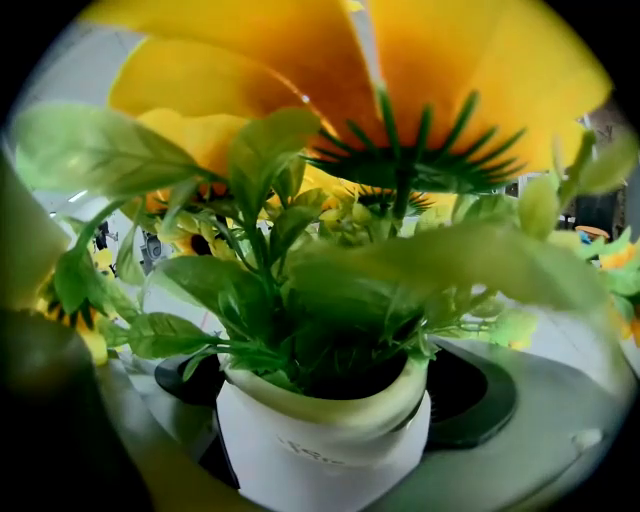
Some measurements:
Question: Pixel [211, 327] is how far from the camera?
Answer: 79cm.

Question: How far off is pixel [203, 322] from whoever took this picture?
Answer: 85cm.

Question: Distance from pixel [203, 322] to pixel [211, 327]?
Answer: 13cm.

